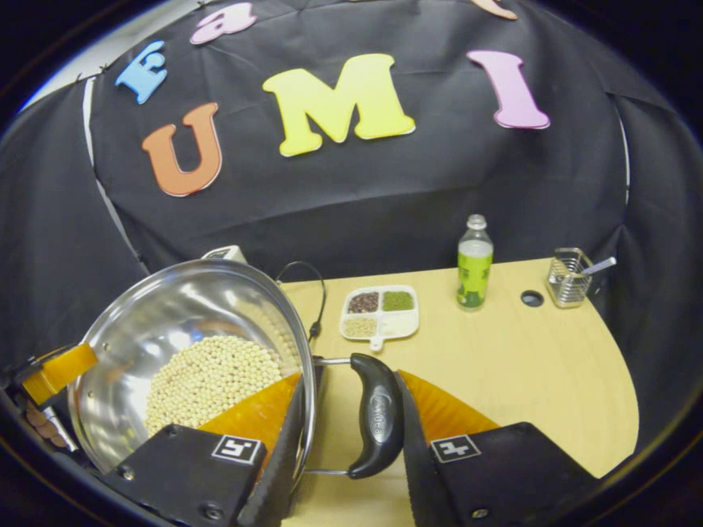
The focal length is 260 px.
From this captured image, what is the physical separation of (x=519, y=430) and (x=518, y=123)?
0.756 m

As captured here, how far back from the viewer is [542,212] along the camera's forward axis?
602mm

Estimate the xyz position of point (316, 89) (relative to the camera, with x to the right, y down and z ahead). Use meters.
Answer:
(-0.088, -0.524, 0.529)

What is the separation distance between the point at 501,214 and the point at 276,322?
27.31 inches

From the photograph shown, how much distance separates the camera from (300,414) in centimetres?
9.4

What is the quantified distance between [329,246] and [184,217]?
0.486 meters

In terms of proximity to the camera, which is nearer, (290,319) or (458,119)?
(290,319)

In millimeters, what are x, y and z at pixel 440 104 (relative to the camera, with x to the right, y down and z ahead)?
(226, -462, 511)

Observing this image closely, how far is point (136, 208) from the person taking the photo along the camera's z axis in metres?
0.630

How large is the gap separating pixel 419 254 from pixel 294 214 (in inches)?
15.28

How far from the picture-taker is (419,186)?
2.096 ft

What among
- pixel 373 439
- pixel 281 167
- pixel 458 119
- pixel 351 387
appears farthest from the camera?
pixel 281 167

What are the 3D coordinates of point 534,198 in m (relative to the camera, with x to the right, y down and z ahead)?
(0.526, -0.220, 0.587)

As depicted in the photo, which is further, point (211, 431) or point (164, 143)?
point (164, 143)

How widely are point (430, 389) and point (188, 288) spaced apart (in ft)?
0.759

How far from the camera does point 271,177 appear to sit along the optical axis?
2.174 feet

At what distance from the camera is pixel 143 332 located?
200mm

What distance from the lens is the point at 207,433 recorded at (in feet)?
0.195

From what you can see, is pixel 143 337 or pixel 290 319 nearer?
pixel 290 319

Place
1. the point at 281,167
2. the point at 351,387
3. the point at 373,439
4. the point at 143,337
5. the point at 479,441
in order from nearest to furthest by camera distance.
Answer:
the point at 479,441 < the point at 373,439 < the point at 143,337 < the point at 351,387 < the point at 281,167

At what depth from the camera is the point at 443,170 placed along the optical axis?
1.984 ft

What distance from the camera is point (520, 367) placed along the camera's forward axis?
333 millimetres

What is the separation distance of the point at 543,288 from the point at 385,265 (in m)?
0.462
